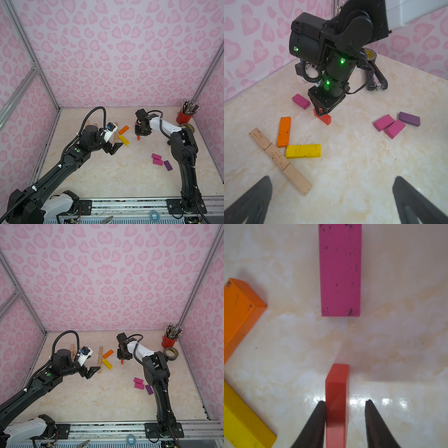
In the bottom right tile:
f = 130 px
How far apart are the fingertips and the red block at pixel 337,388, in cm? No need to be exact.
2cm.
